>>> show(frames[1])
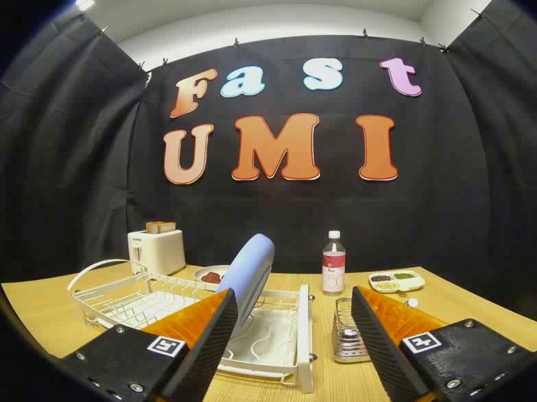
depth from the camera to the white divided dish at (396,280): 20.0 inches.
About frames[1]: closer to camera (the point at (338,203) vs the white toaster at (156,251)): The white toaster at (156,251).
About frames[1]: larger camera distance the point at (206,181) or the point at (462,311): The point at (206,181).
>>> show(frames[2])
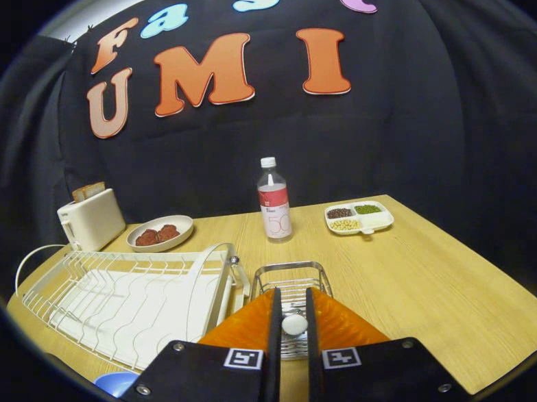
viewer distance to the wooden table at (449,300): 7.6 inches.
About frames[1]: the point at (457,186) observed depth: 26.6 inches.
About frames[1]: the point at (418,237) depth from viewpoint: 28.4 inches.
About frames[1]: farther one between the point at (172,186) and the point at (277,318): The point at (172,186).
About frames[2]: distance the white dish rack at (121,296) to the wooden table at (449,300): 20.2 inches.
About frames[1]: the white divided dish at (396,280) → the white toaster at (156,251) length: 27.2 inches.
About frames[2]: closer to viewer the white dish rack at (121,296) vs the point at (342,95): The white dish rack at (121,296).
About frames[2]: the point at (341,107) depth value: 24.4 inches.
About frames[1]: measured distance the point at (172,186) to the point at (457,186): 48.9 inches.
